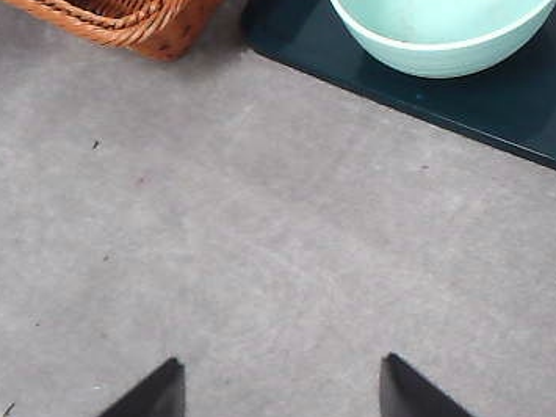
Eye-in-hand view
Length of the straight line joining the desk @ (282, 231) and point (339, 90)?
9.2 cm
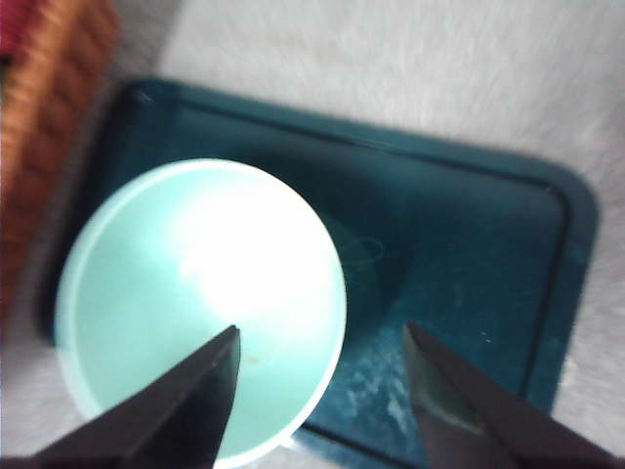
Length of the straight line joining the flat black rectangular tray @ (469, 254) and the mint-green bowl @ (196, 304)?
14.0 cm
